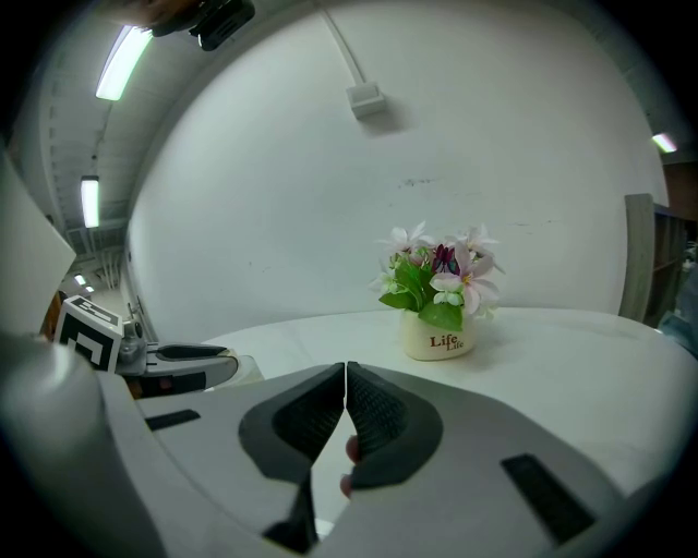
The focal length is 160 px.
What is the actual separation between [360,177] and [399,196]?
0.11m

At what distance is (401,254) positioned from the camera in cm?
19.8

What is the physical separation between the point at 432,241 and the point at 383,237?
22.8cm

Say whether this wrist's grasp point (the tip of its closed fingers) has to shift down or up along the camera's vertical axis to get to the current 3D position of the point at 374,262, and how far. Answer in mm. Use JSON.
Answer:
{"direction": "up", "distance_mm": 100}

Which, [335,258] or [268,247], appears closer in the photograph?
[335,258]

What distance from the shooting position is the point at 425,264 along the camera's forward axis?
0.19 meters

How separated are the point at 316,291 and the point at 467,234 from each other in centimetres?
40.6

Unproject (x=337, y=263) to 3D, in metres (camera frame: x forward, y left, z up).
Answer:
(0.446, 0.032, 0.047)

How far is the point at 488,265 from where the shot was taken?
0.476 feet

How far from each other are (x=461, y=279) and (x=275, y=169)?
0.56m

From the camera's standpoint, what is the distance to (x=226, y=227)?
0.54 metres

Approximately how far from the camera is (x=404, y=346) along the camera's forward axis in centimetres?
24.7

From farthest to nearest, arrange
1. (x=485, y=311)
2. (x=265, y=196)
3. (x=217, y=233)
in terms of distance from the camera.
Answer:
(x=217, y=233) → (x=265, y=196) → (x=485, y=311)

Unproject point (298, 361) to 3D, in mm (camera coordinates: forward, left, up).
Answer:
(291, 98, -155)

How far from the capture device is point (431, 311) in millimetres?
183

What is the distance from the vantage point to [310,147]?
38.6 cm

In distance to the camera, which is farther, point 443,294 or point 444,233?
point 444,233

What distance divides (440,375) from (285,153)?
0.64 meters

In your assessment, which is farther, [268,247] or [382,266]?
[268,247]

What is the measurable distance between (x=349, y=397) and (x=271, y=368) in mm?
252

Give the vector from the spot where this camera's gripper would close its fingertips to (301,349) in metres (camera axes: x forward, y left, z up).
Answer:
(0.224, 0.095, -0.094)

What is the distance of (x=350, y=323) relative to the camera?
1.324ft

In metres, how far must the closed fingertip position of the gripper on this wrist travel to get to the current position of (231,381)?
0.13

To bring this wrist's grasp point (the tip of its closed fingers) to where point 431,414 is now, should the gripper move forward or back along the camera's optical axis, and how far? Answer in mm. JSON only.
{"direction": "back", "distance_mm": 54}

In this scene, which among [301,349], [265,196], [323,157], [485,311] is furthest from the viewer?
[265,196]

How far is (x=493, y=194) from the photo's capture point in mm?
295

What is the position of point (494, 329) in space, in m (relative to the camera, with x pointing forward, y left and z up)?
(0.229, -0.256, -0.087)
